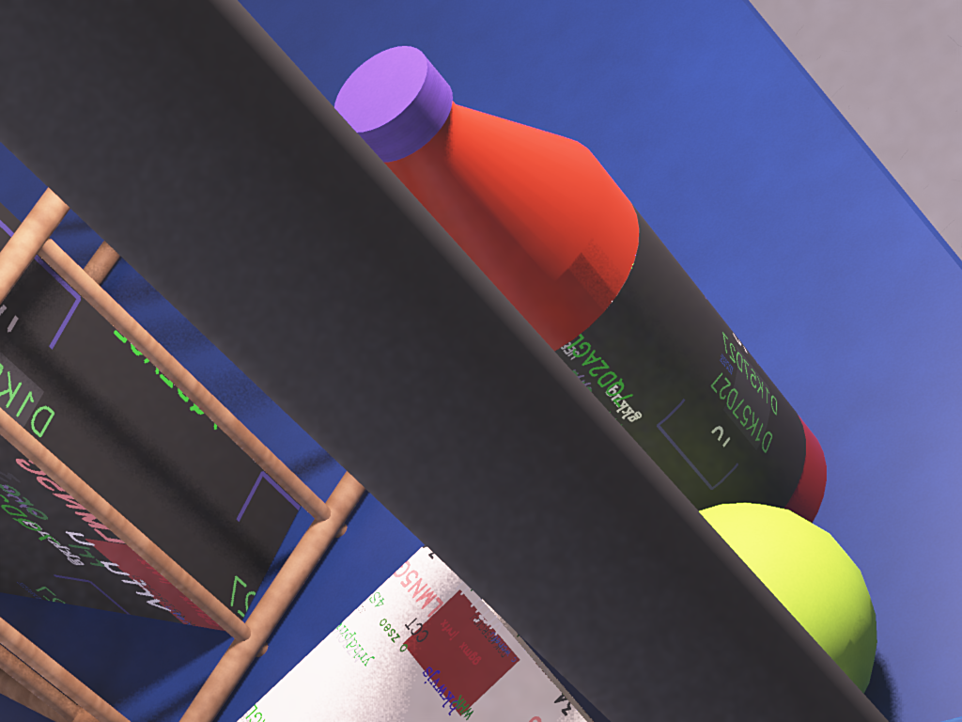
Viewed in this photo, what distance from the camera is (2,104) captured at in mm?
366

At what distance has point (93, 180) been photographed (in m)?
0.38

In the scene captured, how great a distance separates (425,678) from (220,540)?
128 mm

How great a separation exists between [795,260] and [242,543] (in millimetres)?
219

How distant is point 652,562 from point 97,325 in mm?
444

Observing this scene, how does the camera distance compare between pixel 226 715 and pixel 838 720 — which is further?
pixel 226 715

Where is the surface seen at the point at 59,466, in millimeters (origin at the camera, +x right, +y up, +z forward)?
(-135, -34, 841)

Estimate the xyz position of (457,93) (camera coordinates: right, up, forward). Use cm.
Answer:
(-1.0, 10.7, 104.9)

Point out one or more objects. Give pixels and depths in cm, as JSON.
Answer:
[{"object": "bottle", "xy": [592, 287], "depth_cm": 73.1}]

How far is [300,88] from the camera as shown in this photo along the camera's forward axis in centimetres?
39.2

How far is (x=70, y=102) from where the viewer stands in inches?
14.38

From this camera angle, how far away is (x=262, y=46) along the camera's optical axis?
38.6 centimetres

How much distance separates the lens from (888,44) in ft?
7.82

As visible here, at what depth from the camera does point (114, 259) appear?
1100 mm

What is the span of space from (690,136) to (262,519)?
0.684 feet

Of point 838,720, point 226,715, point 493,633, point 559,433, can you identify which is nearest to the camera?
point 559,433

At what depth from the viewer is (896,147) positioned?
2299 mm

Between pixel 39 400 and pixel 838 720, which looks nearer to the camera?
pixel 838 720
